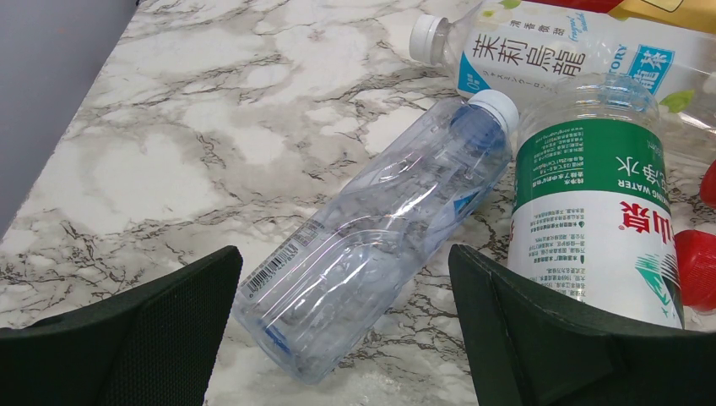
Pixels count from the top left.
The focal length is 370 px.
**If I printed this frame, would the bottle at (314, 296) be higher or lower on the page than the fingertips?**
lower

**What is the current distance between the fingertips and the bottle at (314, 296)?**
about 1.0 in

